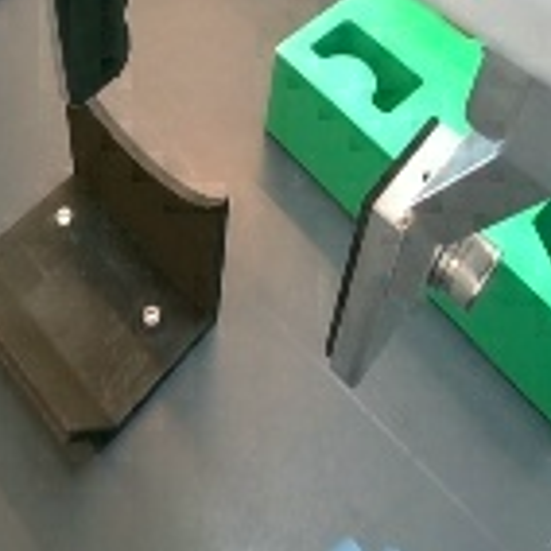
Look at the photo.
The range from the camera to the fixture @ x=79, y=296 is 32.8cm.
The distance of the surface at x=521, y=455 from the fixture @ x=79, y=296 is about 24.3cm.
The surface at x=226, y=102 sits 43.0cm from the camera.
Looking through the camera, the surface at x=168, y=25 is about 46.3cm away.
